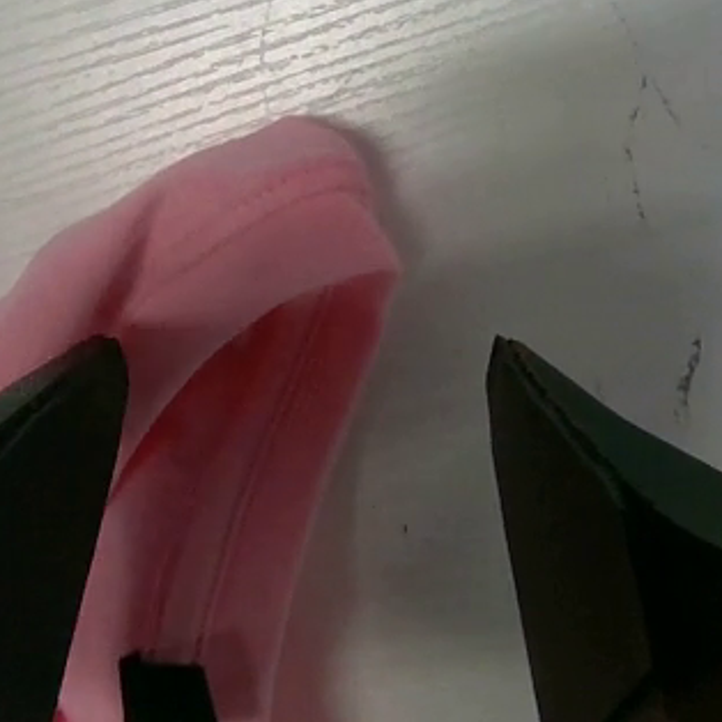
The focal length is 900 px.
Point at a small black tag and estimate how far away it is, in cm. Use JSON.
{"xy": [166, 697], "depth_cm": 14.8}
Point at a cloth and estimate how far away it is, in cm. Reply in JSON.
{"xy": [242, 272], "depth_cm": 14.3}
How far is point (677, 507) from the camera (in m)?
0.081
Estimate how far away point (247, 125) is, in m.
0.163
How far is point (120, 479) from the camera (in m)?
0.154
